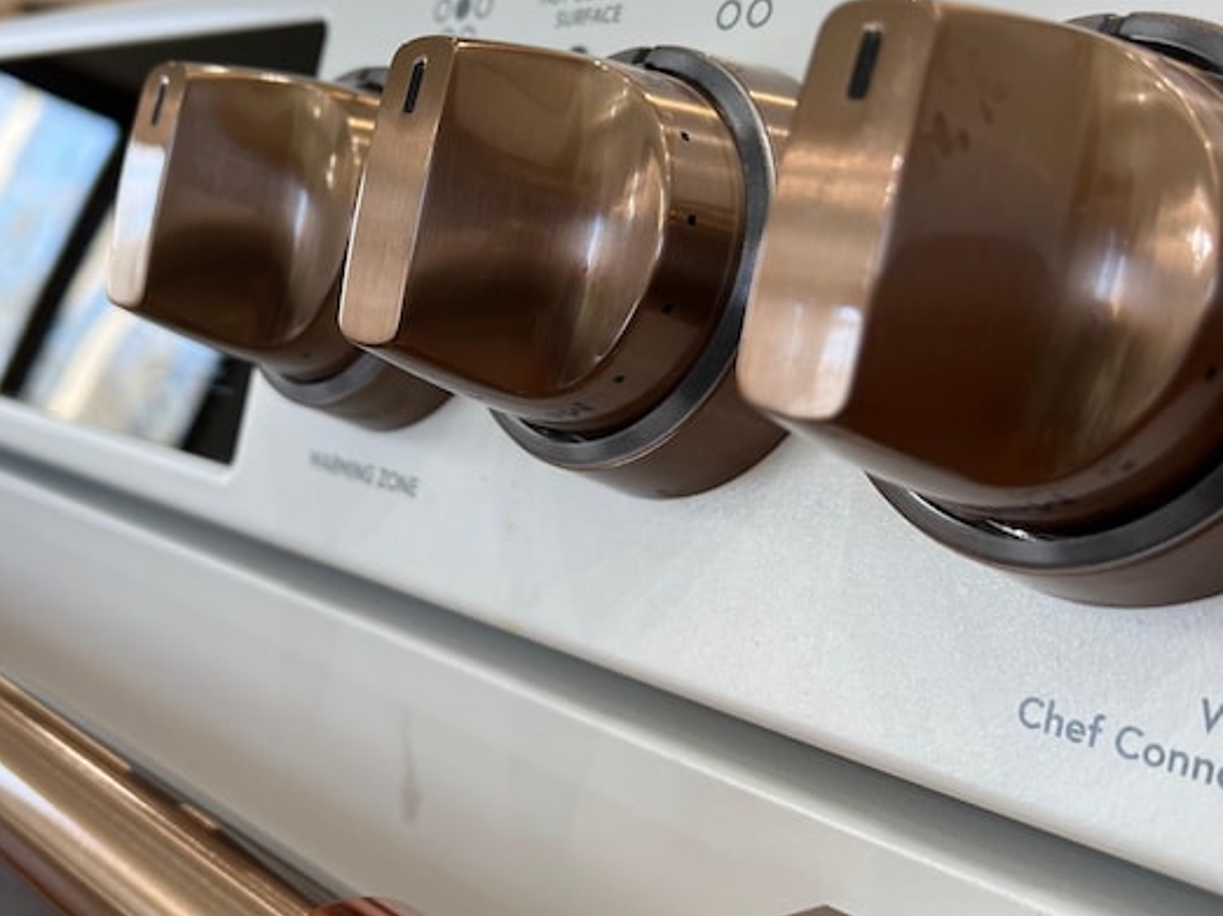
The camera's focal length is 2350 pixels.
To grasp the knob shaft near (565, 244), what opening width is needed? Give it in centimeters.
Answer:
About 5.2 cm.
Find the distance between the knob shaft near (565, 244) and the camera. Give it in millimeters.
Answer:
About 259 mm.
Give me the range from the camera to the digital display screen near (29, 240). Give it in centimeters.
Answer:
About 42.4 cm.
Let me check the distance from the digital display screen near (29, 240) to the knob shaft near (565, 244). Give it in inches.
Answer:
About 7.5 in.
